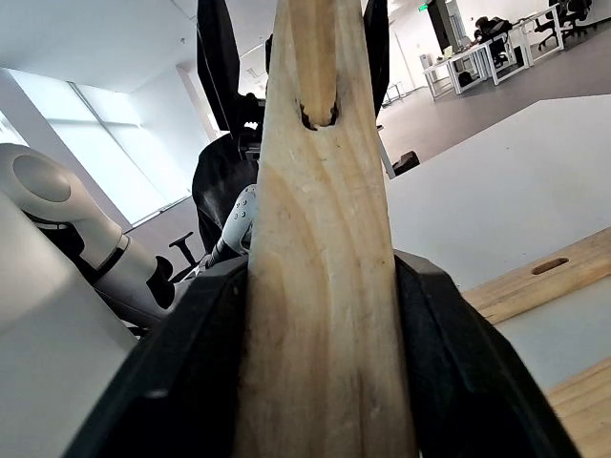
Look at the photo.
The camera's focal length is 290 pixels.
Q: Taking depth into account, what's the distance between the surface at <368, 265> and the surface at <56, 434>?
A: 20.3 centimeters
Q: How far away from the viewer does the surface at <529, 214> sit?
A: 35.9 centimeters
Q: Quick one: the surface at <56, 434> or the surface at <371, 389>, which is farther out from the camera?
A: the surface at <56, 434>
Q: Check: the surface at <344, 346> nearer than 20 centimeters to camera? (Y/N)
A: Y
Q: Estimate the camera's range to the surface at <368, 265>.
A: 7.7 centimeters
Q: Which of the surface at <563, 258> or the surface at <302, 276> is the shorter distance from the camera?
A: the surface at <302, 276>
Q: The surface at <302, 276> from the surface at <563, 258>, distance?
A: 28.9 centimeters
